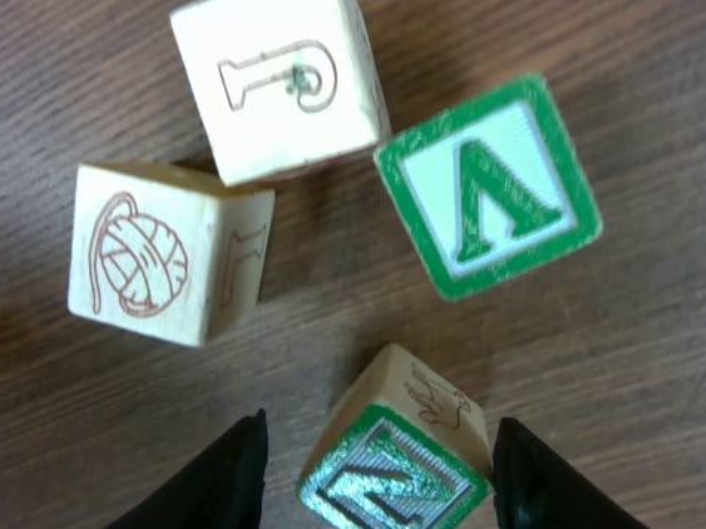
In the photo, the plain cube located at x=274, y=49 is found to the left of the gripper.
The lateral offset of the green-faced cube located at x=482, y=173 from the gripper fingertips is 17 mm to the right.
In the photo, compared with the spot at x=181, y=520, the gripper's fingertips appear higher.
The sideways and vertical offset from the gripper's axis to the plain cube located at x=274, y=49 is 17 mm to the left and 70 mm up.
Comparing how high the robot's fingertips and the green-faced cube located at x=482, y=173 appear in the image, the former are lower.
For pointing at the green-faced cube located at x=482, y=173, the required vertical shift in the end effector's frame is up.
